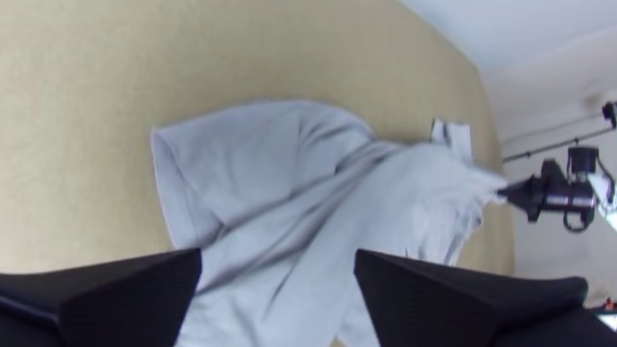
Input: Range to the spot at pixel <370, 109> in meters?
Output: 0.369 m.
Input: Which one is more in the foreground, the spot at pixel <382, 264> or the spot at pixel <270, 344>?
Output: The spot at pixel <382, 264>.
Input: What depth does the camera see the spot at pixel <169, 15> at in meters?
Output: 0.219 m.
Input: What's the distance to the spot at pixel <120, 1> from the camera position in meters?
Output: 0.190 m.
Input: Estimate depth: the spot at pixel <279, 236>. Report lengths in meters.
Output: 0.239 m.
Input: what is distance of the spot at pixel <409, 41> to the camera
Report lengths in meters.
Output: 0.512 m.
